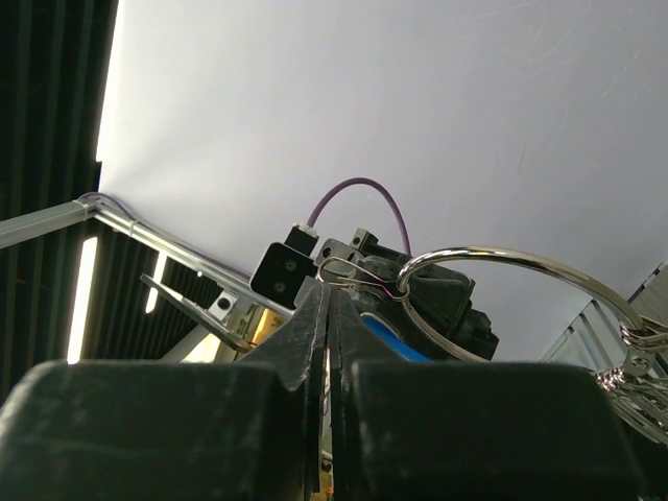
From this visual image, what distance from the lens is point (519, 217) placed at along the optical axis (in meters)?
0.63

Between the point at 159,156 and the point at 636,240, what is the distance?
2.644 feet

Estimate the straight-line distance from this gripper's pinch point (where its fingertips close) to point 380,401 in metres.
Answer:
0.11

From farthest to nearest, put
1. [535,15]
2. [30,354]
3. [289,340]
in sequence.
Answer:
[30,354] > [535,15] > [289,340]

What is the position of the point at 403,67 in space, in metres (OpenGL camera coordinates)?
(0.098, 0.265, -0.590)

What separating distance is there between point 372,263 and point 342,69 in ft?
1.72

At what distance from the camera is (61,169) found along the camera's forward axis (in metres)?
2.10

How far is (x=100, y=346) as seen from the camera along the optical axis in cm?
318.8

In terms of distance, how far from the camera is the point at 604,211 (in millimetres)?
595

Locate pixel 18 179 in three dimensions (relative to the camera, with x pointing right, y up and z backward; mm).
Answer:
(-1461, 327, -1861)

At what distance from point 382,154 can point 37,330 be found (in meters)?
2.88

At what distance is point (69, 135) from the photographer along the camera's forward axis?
202.1 cm

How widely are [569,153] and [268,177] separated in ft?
1.55

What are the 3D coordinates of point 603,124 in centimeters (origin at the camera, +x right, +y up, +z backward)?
(36.6, 17.1, -55.2)

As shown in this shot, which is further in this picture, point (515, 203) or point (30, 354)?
point (30, 354)

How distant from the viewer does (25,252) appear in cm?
231.5

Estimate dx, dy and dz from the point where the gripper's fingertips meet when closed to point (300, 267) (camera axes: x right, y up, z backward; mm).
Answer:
(-23, 5, -152)

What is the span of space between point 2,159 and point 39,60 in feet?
1.52

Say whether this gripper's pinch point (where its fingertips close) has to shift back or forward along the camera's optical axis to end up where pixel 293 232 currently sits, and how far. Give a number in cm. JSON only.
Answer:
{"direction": "forward", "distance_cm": 16.2}

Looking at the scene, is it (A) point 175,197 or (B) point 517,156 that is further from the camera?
(A) point 175,197

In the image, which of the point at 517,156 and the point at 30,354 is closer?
the point at 517,156

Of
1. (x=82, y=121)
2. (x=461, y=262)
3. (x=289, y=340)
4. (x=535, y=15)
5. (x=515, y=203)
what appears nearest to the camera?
(x=289, y=340)

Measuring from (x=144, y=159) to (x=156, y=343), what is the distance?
12.000 ft

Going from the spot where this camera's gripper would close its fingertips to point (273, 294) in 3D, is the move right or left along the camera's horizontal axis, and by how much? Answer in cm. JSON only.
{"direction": "left", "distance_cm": 4.2}

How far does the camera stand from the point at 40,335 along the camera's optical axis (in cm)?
262.4

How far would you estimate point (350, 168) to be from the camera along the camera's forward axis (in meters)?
0.67

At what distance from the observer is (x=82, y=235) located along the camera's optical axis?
8.365 ft
